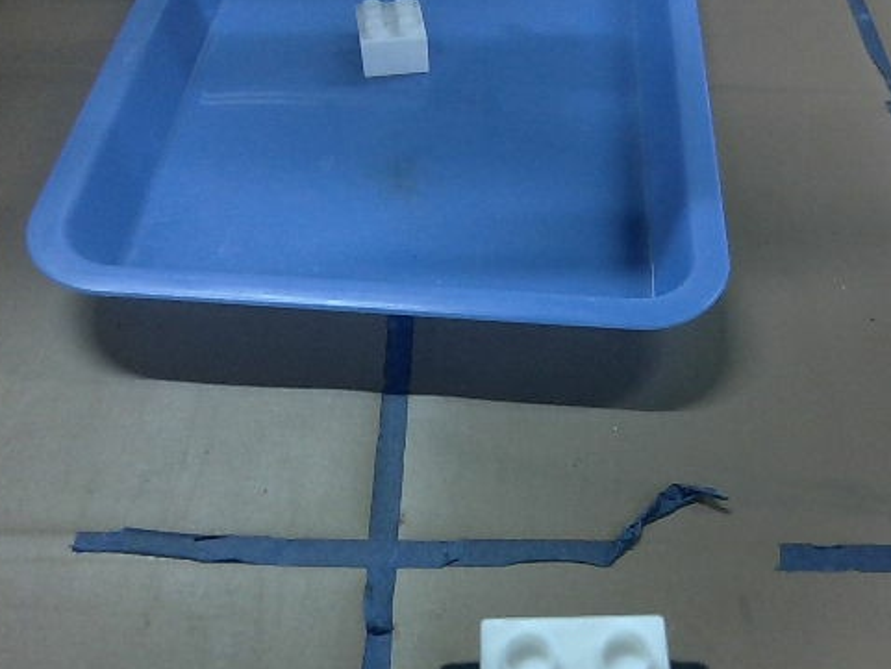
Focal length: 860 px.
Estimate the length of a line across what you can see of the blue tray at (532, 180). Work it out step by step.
True span ~ 26.5 cm
Edge pixels: (67, 145), (714, 145)
Span in the image = 714 - 67 = 647 px
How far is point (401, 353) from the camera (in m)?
0.334
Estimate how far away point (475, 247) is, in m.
0.366
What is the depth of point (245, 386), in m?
0.322
